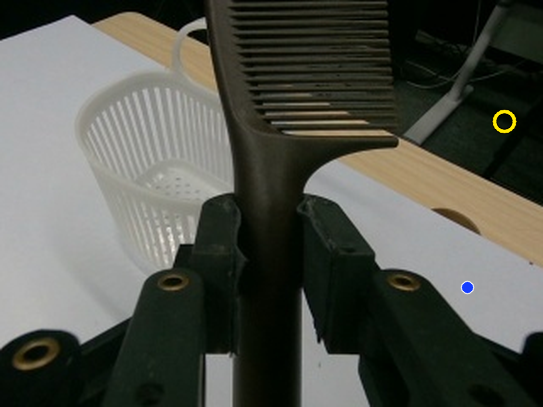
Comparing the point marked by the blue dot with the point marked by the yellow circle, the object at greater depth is the point marked by the yellow circle.
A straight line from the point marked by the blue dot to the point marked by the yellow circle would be 1453 millimeters long.
